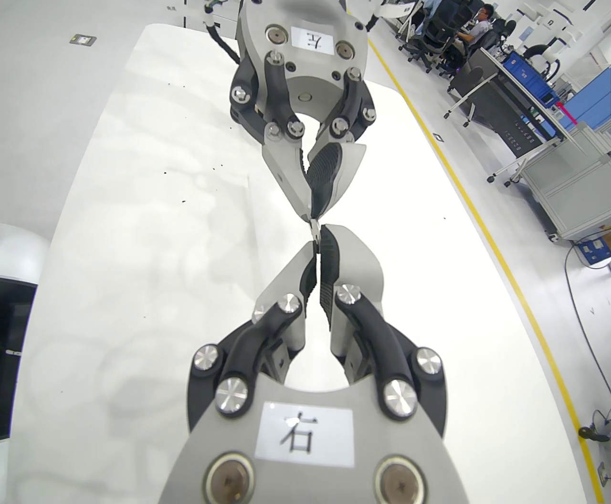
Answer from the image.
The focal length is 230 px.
In this photo, of the spot at pixel (x=436, y=76) and the spot at pixel (x=248, y=18), the one closer to the camera is the spot at pixel (x=248, y=18).
From the lens, the spot at pixel (x=90, y=51) is about 1.115 m away.
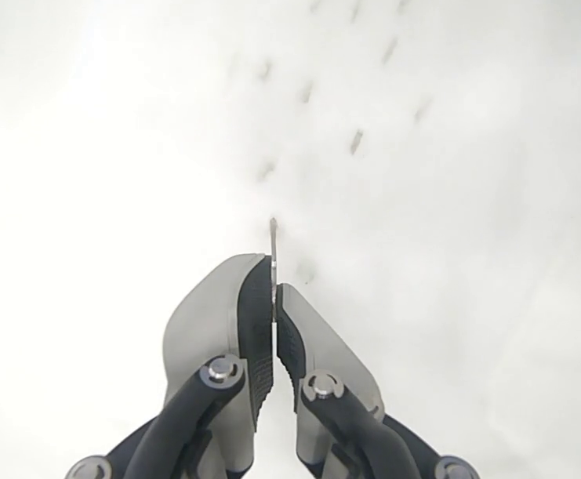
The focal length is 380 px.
In this photo, of the spot at pixel (x=289, y=254) and the spot at pixel (x=41, y=184), the one closer to the camera is the spot at pixel (x=289, y=254).
From the lens, the spot at pixel (x=275, y=459) is about 0.159 m away.
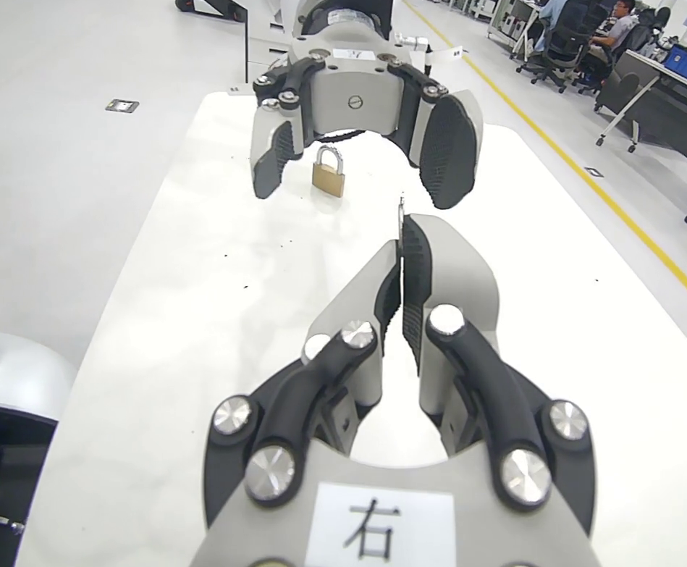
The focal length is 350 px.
In this photo, of the lock at pixel (x=326, y=169) and the spot at pixel (x=646, y=475), the one closer to the camera is the spot at pixel (x=646, y=475).
From the lens, the yellow floor lines at pixel (x=675, y=265) is about 1.673 m away.
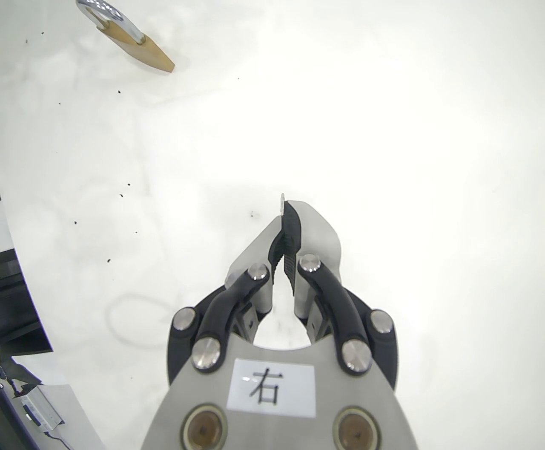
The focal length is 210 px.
From the lens, the spot at pixel (x=167, y=260) is about 0.175 m away.
